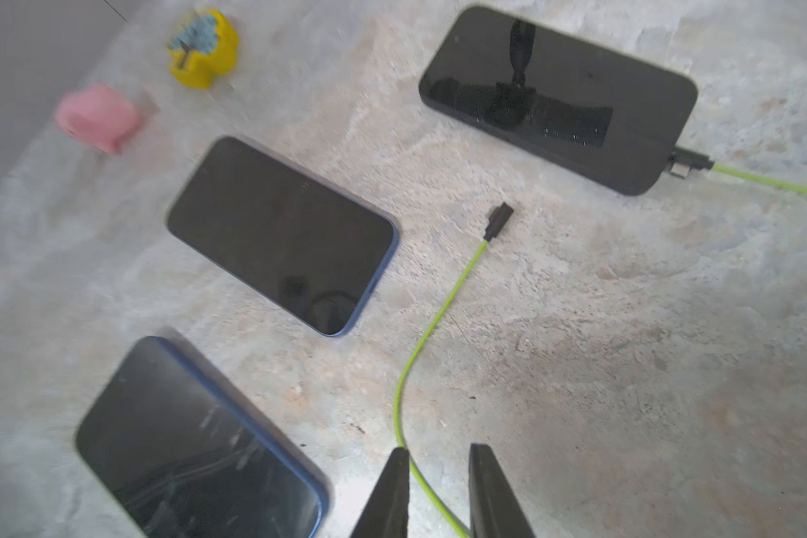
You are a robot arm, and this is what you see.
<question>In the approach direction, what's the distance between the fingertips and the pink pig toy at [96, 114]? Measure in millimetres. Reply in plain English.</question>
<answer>In the gripper's forward direction, the gap from the tips to the pink pig toy at [96, 114] measures 191 millimeters.</answer>
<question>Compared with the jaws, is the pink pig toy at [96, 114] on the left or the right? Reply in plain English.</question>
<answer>The side of the gripper that the pink pig toy at [96, 114] is on is the left.</answer>
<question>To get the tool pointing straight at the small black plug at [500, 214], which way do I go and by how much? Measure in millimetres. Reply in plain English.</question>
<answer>Aligning the claw with the small black plug at [500, 214] in the gripper frame takes 32 millimeters right and 34 millimeters up.</answer>
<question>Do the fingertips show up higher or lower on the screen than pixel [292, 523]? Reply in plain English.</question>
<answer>The fingertips are higher in the image.</answer>
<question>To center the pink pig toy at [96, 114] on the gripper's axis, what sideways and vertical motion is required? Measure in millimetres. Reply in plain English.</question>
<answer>The in-plane displacement from the gripper axis to the pink pig toy at [96, 114] amounts to 244 millimeters left and 78 millimeters up.</answer>
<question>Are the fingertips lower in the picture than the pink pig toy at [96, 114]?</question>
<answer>Yes.</answer>
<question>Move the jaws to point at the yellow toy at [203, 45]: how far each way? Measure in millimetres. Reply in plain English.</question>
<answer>Aligning the claw with the yellow toy at [203, 45] in the gripper frame takes 178 millimeters left and 120 millimeters up.</answer>
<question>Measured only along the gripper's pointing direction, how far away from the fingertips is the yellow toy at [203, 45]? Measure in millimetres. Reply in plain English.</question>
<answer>The yellow toy at [203, 45] lies ahead of the gripper tips, along the gripper axis, by 228 millimeters.</answer>
